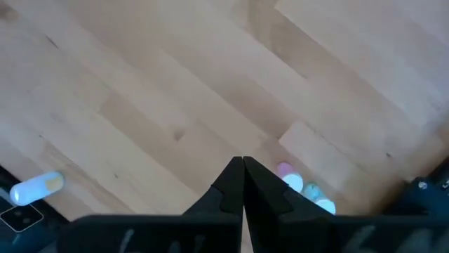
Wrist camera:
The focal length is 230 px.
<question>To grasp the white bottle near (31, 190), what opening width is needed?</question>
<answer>3.3 centimeters</answer>
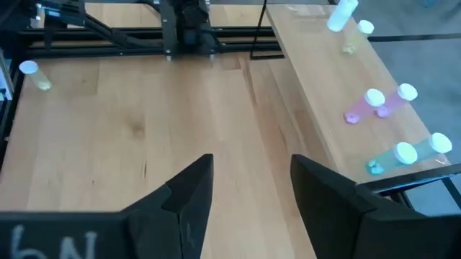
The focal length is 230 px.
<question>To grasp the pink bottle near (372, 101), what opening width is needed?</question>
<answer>2.8 centimeters</answer>
